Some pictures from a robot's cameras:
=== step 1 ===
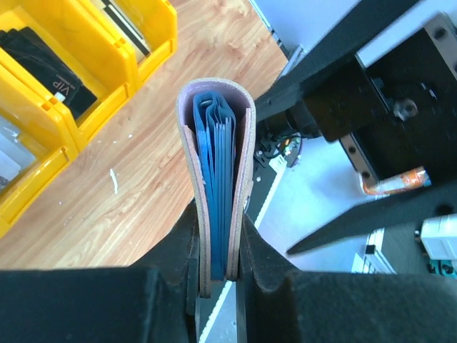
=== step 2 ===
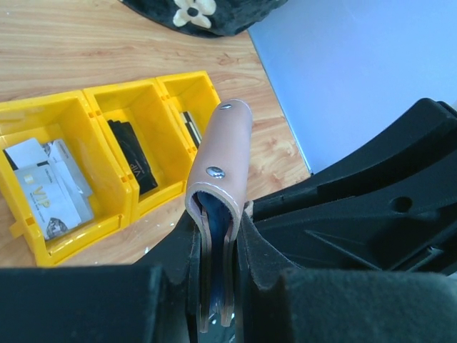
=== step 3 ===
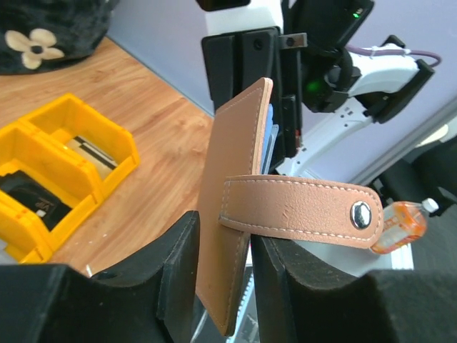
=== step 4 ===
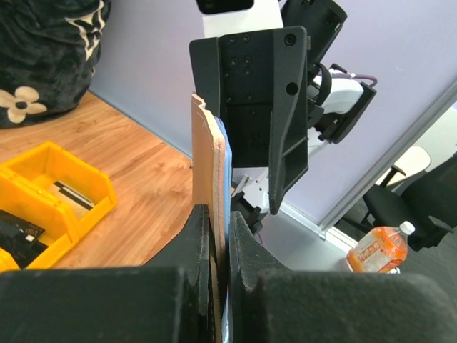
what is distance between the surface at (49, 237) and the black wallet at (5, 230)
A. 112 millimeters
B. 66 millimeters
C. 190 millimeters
B

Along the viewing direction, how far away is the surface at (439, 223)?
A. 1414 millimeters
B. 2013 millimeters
B

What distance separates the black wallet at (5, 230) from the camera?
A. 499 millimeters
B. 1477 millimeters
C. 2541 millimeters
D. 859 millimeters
A

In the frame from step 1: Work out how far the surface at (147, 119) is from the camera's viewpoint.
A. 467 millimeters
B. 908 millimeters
A

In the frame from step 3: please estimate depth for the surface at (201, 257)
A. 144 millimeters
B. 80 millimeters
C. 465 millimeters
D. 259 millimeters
A

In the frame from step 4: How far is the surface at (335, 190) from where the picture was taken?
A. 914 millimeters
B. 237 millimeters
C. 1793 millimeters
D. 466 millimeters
A

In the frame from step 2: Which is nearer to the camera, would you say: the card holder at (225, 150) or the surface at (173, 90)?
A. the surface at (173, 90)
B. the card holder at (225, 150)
B

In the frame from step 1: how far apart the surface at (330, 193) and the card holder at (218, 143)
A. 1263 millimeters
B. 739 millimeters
B

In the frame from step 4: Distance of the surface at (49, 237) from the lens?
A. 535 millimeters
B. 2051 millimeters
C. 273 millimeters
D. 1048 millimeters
A

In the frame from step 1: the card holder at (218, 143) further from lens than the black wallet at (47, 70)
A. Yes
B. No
B

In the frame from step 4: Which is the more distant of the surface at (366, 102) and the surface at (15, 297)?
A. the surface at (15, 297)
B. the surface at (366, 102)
B

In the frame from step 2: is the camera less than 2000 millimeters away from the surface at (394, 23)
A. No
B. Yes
B

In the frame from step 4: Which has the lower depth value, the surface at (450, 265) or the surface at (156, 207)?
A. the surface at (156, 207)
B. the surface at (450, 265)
A

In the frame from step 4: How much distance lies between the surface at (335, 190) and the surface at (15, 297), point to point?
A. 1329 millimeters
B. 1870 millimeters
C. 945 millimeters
C

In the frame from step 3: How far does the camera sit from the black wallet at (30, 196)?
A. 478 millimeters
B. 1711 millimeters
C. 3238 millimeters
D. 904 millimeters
A

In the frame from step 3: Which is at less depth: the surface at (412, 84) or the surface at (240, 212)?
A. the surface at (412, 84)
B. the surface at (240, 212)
B

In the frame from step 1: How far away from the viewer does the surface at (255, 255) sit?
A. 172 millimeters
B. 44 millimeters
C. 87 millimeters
C

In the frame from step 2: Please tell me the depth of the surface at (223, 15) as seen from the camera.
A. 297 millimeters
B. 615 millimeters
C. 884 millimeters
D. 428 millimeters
B

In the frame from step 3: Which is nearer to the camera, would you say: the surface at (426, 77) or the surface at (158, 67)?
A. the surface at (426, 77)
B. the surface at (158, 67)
A

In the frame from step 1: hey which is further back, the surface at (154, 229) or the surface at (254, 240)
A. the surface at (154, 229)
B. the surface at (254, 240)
A

